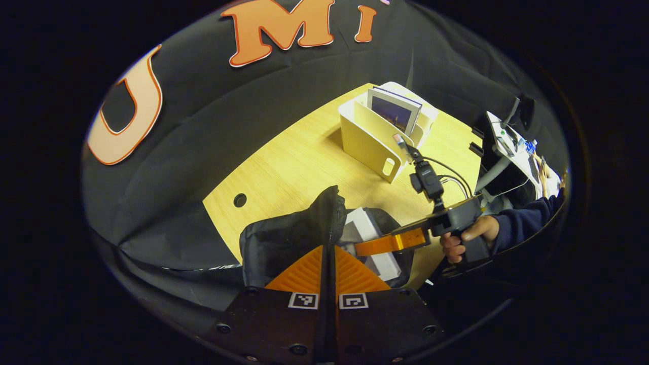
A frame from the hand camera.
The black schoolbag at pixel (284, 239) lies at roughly 15.6 inches from the camera.
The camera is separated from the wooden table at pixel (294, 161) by 22.0 inches.
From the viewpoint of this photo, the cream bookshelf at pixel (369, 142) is 16.3 inches away.
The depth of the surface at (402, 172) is 20.0 inches.
